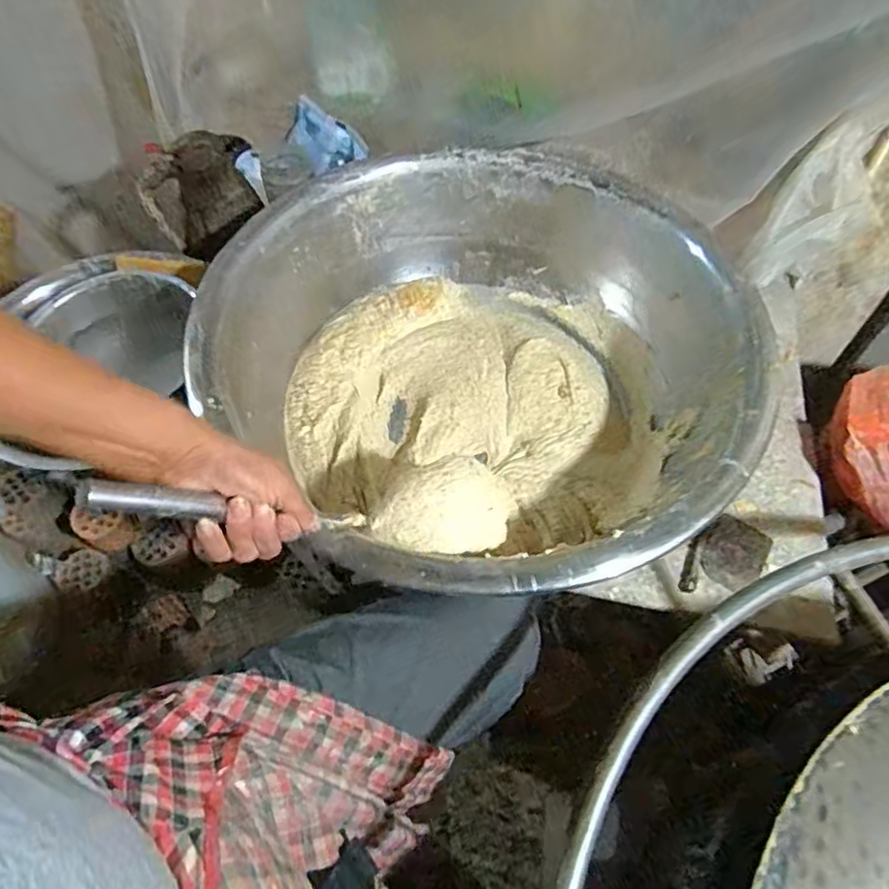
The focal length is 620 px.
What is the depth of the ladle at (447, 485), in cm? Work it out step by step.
Opposite edges: (81, 507), (517, 507)
Physical size ≈ 33.4 cm
Size in the image = 517 - 81 = 436 px
Distance = focal length · physical size / size in the image = 620 · 33.4 / 436 = 47.5 cm
